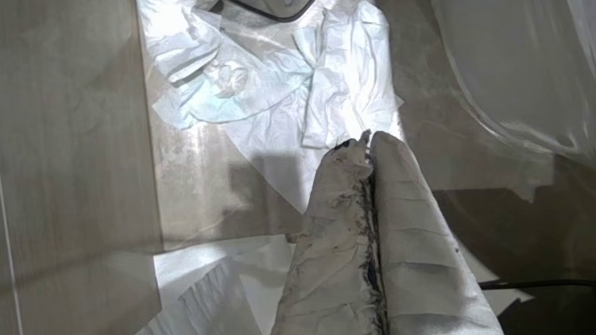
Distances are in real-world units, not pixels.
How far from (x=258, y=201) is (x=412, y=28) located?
262 millimetres

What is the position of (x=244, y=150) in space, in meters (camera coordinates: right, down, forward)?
(-0.061, -0.019, 0.601)

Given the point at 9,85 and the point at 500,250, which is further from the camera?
the point at 500,250

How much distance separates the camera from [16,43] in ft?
1.238

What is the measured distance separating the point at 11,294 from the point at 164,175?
0.906 feet

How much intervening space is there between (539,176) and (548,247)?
0.264 ft

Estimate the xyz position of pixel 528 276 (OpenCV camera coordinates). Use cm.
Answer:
(26.0, 12.3, 57.4)

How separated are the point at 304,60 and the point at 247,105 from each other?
0.081 m

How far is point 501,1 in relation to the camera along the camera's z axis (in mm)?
511

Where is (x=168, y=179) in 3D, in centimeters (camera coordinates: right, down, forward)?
(-15.0, 1.4, 61.0)

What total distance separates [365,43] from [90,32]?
283 mm

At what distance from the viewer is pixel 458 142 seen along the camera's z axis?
585 mm

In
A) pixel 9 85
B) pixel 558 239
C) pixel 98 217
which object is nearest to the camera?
pixel 9 85

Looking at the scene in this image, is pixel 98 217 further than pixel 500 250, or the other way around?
pixel 500 250

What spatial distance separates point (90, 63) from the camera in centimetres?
48.4

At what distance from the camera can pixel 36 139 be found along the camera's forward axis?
1.291 feet

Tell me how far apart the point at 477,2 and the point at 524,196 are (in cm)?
21.6

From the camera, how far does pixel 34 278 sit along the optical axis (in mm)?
372

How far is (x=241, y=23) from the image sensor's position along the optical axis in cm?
58.4

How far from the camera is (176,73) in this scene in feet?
1.862

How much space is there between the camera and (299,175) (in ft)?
1.967

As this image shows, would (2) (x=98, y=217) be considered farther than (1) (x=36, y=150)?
Yes

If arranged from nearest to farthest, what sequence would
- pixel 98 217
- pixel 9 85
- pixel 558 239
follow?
1. pixel 9 85
2. pixel 98 217
3. pixel 558 239
